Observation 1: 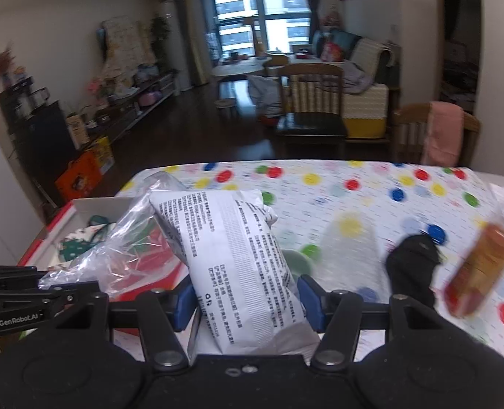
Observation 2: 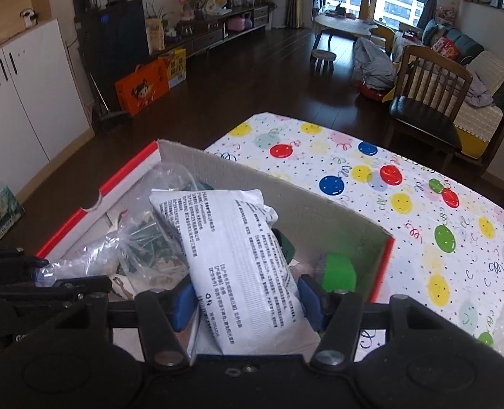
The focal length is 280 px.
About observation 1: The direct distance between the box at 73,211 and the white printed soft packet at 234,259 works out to 52.5 centimeters.
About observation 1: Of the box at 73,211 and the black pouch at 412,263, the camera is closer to the black pouch.
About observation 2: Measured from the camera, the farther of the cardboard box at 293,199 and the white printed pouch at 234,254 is the cardboard box.
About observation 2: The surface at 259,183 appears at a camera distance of 27.0 centimeters.
